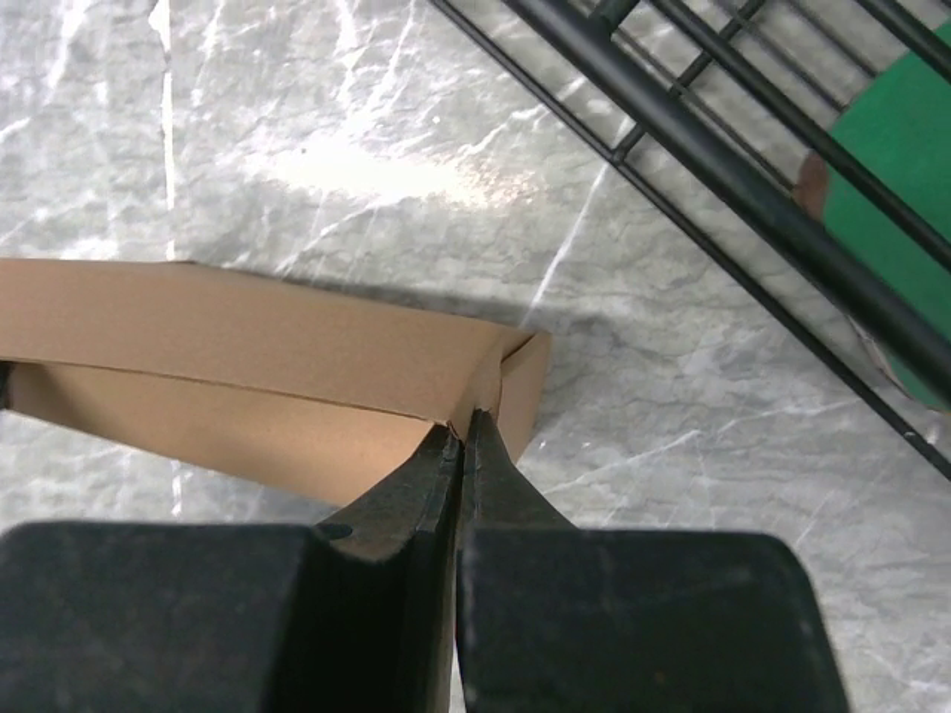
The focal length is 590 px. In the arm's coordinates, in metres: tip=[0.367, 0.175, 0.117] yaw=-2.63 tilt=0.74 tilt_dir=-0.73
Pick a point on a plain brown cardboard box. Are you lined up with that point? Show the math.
Plain brown cardboard box: at (253, 364)
Where the gripper would land if lowered straight down: (507, 388)
Error right in the image: about -0.048 m
Error up in the image: about 0.017 m
Image right, in the arm's axes = (cos(yaw), sin(yaw)) = (cos(-2.63), sin(-2.63)) = (-0.872, -0.490)
Image up, in the arm's axes = (-sin(yaw), cos(yaw)) = (0.490, -0.872)
Move = error right * image right + error up * image up = -0.048 * (-0.872, -0.490) + 0.017 * (0.490, -0.872) = (0.050, 0.009) m
New position = tip + move = (0.367, 0.175) + (0.050, 0.009) = (0.417, 0.184) m
Length of the move = sqrt(0.050^2 + 0.009^2) = 0.051 m
Lined up (within 0.02 m)? 0.051 >= 0.02, so no
